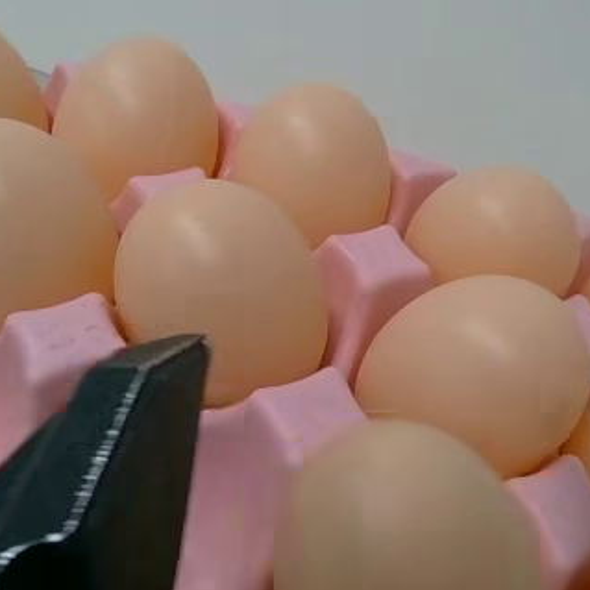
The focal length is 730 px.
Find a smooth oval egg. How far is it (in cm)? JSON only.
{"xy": [211, 263], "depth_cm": 12.9}
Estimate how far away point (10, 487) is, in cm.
6.1
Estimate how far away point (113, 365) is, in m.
0.08
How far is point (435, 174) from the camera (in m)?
0.18
